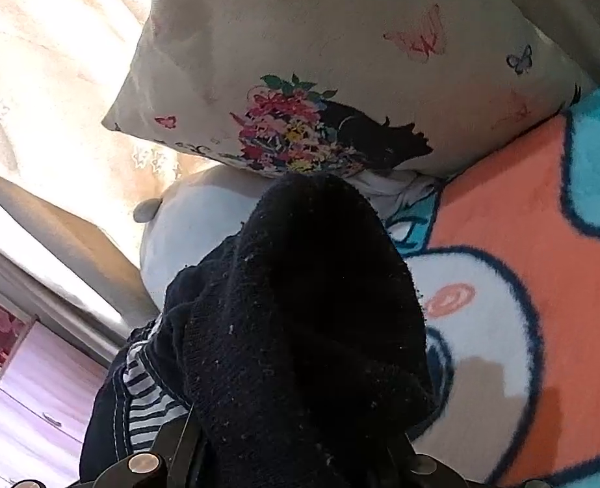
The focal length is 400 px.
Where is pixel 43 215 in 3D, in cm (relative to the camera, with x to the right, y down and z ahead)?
(-44.0, -6.0, 58.9)

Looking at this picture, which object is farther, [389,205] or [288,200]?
[389,205]

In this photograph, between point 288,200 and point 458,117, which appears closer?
point 288,200

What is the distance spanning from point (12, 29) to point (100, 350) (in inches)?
54.08

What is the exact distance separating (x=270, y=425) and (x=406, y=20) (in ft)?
0.778

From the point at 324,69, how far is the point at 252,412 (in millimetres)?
237

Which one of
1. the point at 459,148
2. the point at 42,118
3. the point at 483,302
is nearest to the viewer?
the point at 483,302

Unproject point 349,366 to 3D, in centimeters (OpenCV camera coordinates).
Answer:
(1.1, 2.6, 8.3)

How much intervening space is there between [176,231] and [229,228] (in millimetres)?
87

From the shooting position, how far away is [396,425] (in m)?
0.084

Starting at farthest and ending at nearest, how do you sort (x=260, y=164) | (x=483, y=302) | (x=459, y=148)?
(x=260, y=164) → (x=459, y=148) → (x=483, y=302)

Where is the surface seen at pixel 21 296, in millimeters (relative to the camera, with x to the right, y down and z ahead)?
(-1468, 246, 1731)

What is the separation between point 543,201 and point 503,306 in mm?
75

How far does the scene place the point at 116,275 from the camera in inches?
24.80

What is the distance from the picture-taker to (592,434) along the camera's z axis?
112 mm

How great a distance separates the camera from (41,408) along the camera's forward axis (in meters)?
1.511

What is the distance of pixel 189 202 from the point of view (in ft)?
1.490

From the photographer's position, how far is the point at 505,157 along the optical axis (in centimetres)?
27.5

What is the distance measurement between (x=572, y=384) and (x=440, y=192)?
223mm

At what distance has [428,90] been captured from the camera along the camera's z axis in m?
0.252

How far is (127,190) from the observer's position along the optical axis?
560 mm

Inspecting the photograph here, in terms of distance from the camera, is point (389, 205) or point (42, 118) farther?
point (42, 118)

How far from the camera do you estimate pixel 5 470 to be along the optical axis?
1285 mm
